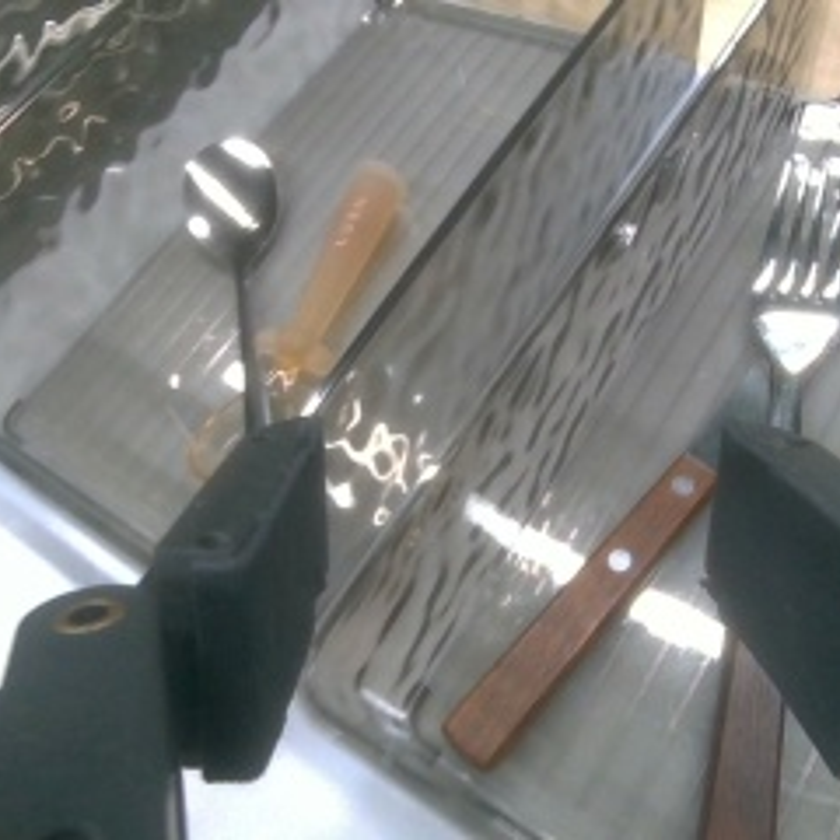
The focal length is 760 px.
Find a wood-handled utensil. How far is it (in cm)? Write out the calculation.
Position in the image: (586, 607)
Edges: (594, 553), (637, 589)
Span in the image = √((637 - 594)² + (589 - 553)²) = 56 px
Physical span ≈ 1.4 cm
Depth = focal length · physical span / span in the image = 760 · 1.4 / 56 = 19.0 cm
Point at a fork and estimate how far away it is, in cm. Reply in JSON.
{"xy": [799, 316], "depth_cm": 23.6}
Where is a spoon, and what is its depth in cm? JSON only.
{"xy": [239, 229], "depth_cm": 27.6}
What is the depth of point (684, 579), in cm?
20.4
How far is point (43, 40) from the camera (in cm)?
27.8
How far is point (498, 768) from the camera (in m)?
0.190
